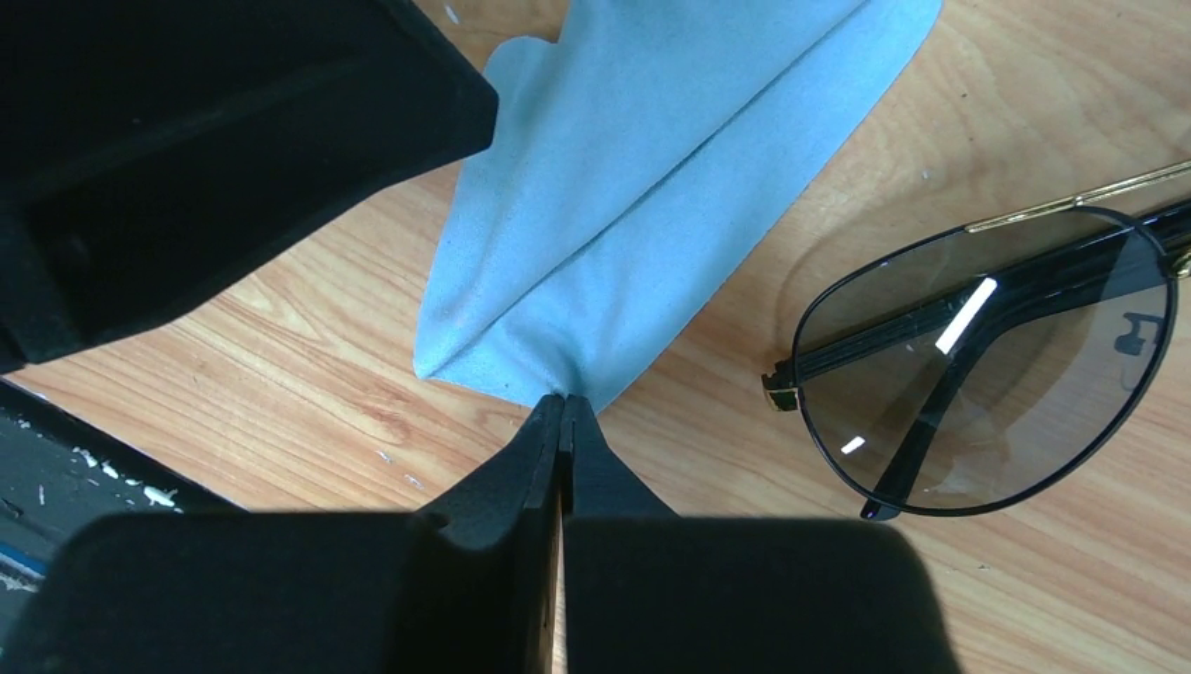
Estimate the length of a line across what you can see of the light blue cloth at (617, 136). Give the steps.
Physical size: about 6.7 cm
Endpoints: (505, 42), (752, 249)
Apparent size = sqrt((752 - 505)^2 + (249 - 42)^2) = 322 px
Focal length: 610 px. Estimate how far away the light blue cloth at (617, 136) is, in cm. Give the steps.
Depth = focal length * physical size / apparent size = 610 * 6.7 / 322 = 12.7 cm
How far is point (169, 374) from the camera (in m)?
0.179
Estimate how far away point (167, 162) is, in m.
0.077
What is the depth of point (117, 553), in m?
0.032
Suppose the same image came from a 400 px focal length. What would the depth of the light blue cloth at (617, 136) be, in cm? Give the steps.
Depth = focal length * physical size / apparent size = 400 * 6.7 / 322 = 8.3 cm
